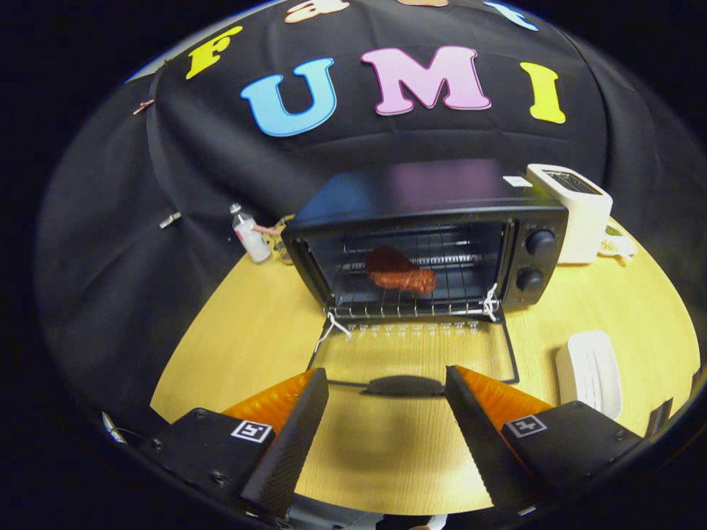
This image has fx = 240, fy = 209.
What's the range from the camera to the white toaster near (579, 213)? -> It's about 25.0 cm away.
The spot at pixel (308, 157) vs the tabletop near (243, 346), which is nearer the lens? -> The tabletop near (243, 346) is in front.
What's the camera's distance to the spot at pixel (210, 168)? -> I'd estimate 73.4 cm.
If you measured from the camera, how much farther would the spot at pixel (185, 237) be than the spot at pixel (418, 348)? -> It's 55.6 cm farther away.
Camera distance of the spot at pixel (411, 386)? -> It's roughly 24.5 cm from the lens.
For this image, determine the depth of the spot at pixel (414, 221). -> Close to 22.4 cm.
